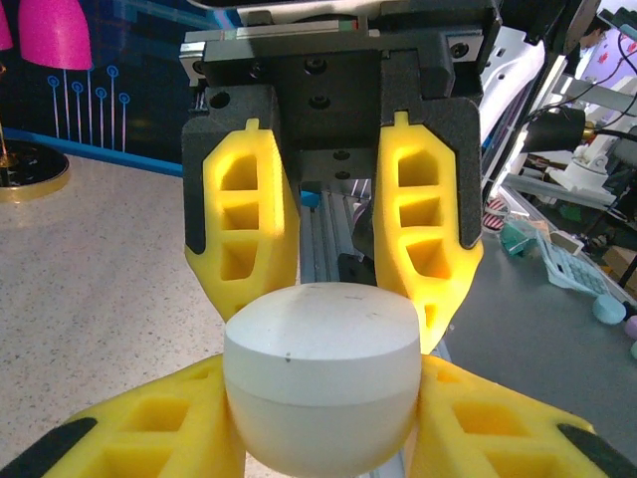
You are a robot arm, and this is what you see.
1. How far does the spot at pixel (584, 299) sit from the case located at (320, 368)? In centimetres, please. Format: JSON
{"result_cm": 76.4}
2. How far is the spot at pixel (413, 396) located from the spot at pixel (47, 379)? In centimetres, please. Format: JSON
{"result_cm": 35.1}
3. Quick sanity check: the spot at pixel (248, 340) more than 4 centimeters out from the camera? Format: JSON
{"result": true}
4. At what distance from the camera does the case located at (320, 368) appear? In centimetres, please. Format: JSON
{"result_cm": 6.1}
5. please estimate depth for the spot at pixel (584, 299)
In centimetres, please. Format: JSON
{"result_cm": 66.5}
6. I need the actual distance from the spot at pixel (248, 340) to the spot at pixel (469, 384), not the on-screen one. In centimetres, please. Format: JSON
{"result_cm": 4.2}
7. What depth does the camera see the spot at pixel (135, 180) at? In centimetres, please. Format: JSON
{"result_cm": 60.5}
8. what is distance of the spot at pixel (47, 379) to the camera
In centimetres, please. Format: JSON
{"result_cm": 31.3}
